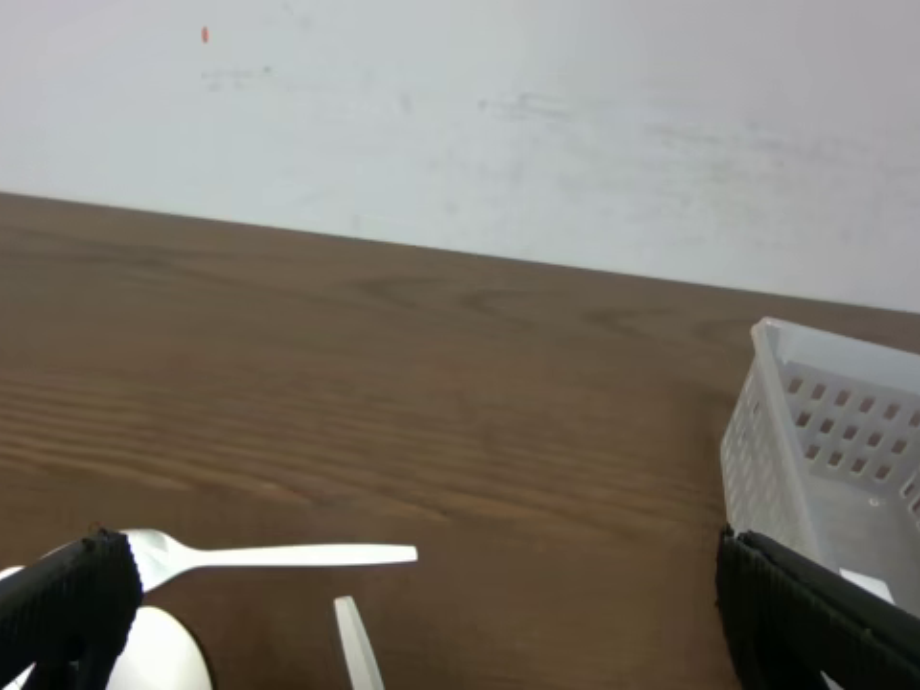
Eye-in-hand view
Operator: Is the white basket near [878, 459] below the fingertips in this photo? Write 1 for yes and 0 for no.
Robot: 0
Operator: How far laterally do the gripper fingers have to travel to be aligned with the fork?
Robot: Left by 0.113 meters
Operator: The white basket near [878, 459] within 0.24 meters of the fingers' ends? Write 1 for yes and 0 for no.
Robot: 0
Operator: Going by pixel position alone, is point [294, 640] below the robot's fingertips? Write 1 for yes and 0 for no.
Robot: 1
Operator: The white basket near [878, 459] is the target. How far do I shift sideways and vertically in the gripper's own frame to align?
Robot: Right by 0.257 meters; down by 0.136 meters
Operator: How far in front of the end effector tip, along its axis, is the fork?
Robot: About 0.137 meters
